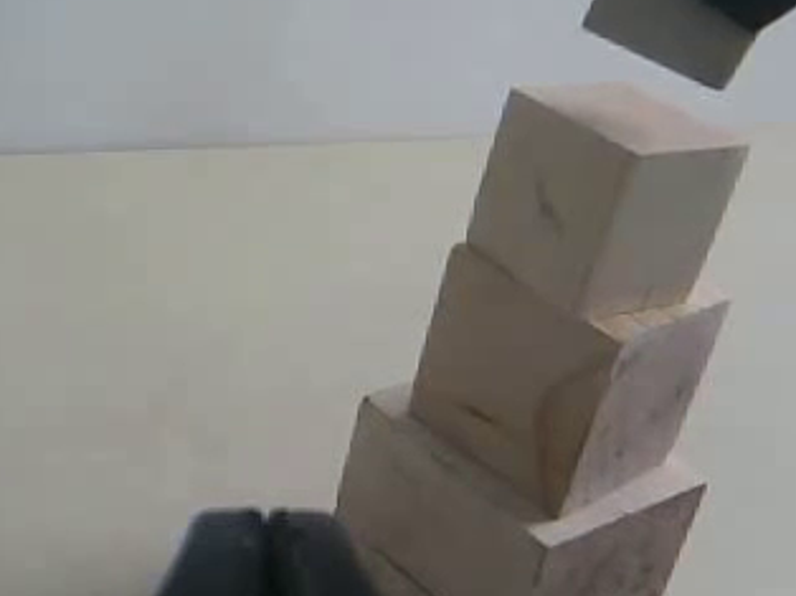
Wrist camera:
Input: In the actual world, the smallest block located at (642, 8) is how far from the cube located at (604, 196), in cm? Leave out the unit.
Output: 4.9
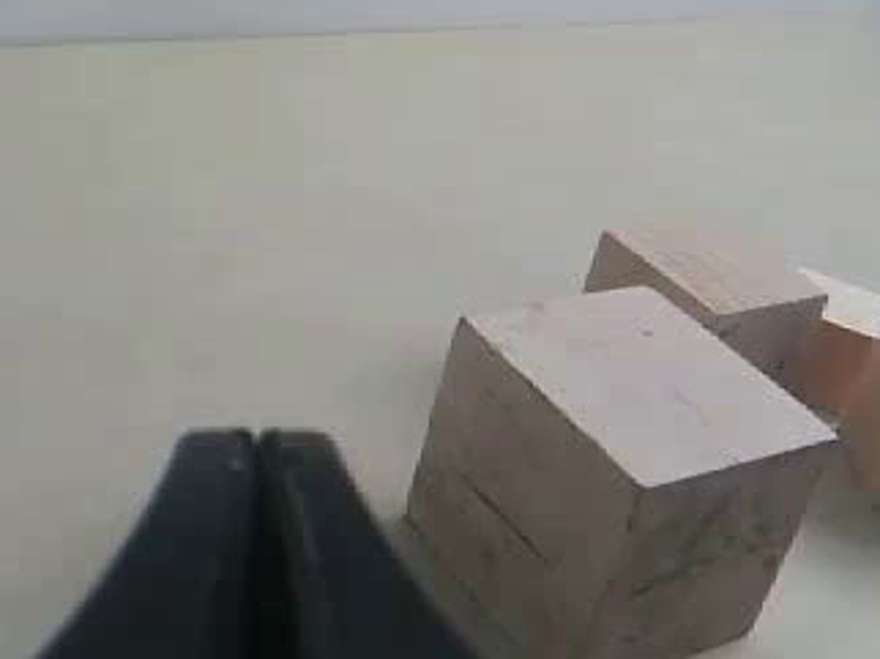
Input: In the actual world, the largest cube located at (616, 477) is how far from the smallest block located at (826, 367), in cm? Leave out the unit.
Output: 22.0
